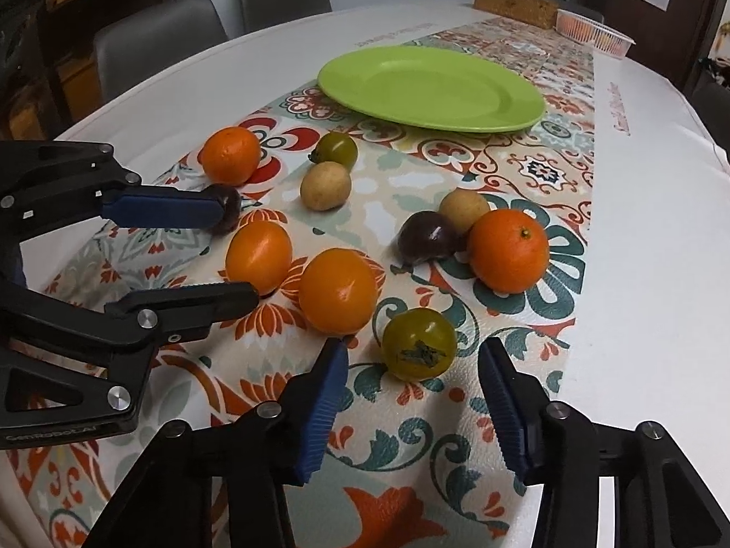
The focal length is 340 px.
- Quick one: is the small orange fruit at column 507, row 247 under 0.08 m wide?
- Yep
- will need to grip the green tomato at column 418, row 343, how wide is it
I need it in m. Answer in a sentence.
- Edge to edge, the green tomato at column 418, row 343 spans 0.028 m.
- Need the closer of the green plate and the green tomato at column 418, row 343 to the camera. Answer in a sentence.
- Of the green plate and the green tomato at column 418, row 343, the camera is closer to the green tomato.
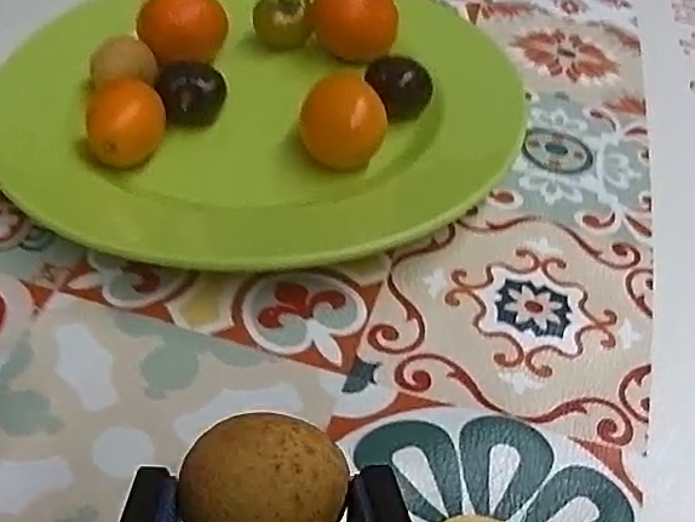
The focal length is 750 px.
- Quick one: is the orange fruit at column 344, row 118 under 0.048 m wide?
- Yep
